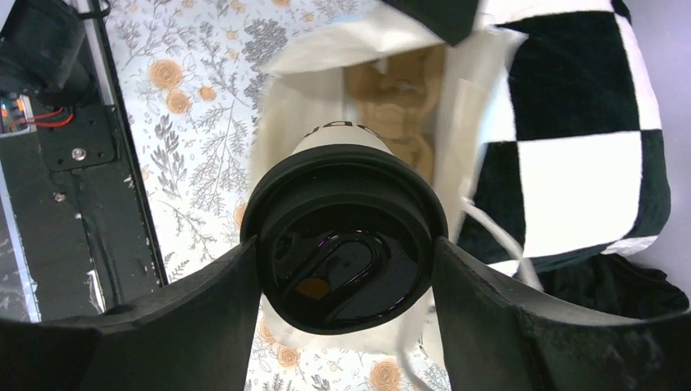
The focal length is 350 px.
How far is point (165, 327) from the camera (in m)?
0.068
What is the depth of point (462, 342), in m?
0.105
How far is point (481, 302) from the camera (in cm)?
8.8
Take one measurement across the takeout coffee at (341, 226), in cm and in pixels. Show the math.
True size ≈ 8.2 cm
Edges: (310, 147), (381, 324)
Apparent size = sqrt((381 - 310)^2 + (324 - 147)^2) = 191 px
